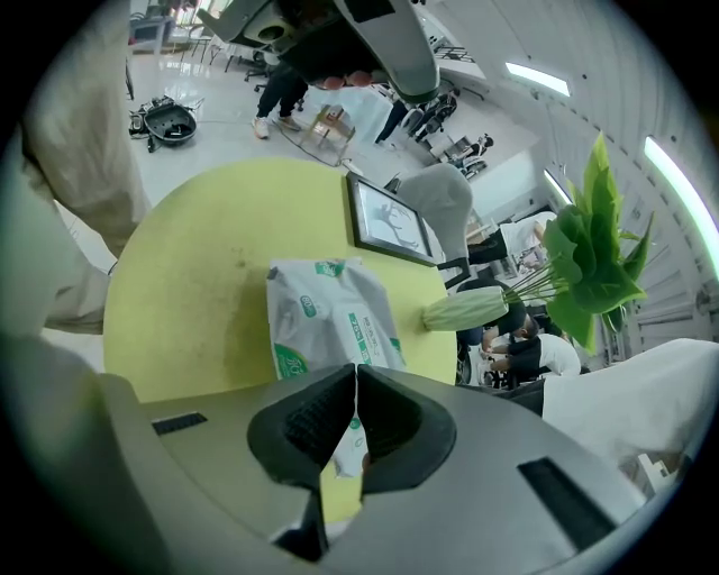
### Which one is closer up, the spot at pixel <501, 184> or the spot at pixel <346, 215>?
The nearer one is the spot at pixel <346, 215>.

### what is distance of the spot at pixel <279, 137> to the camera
Depth: 1.12 m.

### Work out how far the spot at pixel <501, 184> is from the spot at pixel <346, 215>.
About 4.98 m.

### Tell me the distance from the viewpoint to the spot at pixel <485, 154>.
Depth: 2.76 m.

